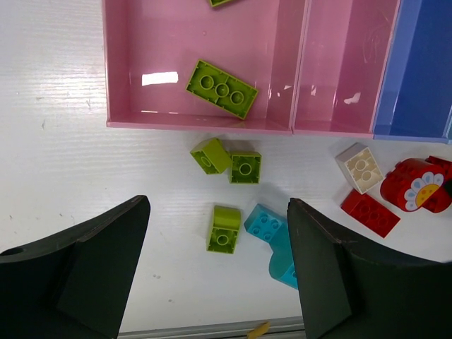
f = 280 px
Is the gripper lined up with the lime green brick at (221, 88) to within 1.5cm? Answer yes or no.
no
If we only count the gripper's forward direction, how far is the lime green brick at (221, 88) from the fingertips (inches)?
6.0in
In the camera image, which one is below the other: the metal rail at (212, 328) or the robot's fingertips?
the metal rail at (212, 328)
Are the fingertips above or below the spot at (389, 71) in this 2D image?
below
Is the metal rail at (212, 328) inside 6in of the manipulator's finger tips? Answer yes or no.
no
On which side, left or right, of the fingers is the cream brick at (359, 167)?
right
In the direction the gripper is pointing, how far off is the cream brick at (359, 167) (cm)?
11.8cm
